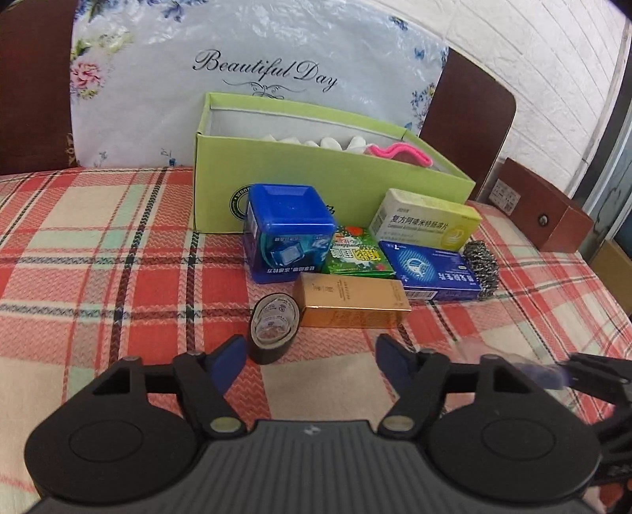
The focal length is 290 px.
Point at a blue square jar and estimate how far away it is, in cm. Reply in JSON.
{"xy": [288, 225], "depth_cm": 18.9}
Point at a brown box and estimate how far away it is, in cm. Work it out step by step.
Position in the image: (330, 300)
Edges: (350, 327), (353, 276)
Span in pixels = √((353 - 350)² + (327 - 276)²) = 51 px
Real span ≈ 3.8 cm
Depth = focal length · real span / span in pixels = 290 · 3.8 / 51 = 21.6 cm
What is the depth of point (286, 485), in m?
0.04
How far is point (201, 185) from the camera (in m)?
0.21
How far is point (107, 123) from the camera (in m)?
0.26
